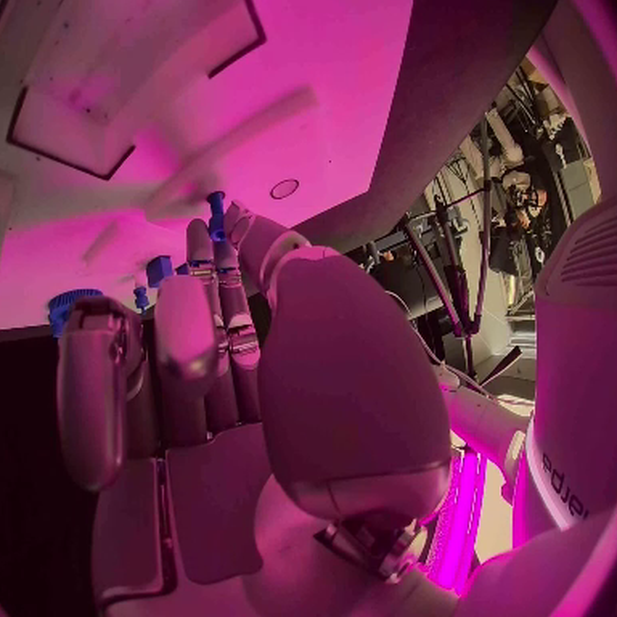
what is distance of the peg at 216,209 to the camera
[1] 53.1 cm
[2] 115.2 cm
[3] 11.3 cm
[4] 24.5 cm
[3] 11.3 cm
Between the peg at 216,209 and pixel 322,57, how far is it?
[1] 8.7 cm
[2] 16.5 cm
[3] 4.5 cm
[1] 8.7 cm
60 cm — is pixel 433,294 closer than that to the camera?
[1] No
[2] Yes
[1] No
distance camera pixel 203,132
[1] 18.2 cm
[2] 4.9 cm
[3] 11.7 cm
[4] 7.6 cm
[4] 7.6 cm
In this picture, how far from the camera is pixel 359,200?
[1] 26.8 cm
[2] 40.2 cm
[1] 26.8 cm
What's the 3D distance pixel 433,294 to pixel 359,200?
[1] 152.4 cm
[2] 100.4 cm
[1] 152.4 cm
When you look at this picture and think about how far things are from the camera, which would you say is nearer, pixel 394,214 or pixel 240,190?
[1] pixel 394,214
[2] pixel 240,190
[2] pixel 240,190
